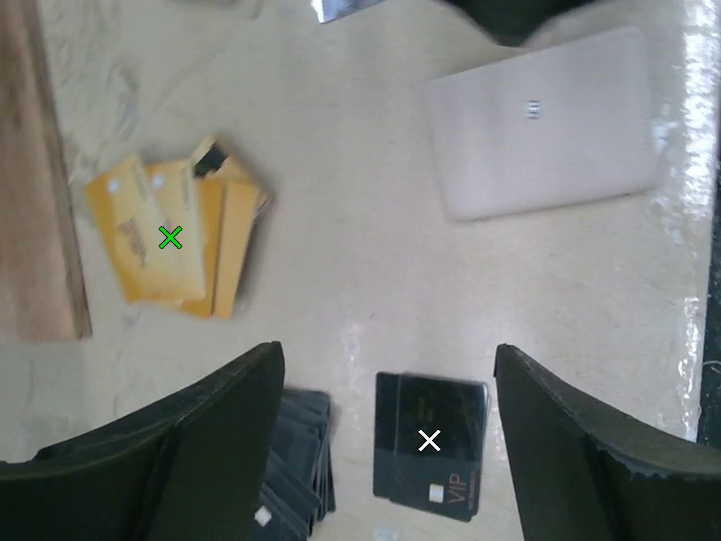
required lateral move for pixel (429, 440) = right
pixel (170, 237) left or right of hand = left
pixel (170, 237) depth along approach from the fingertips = 14 centimetres
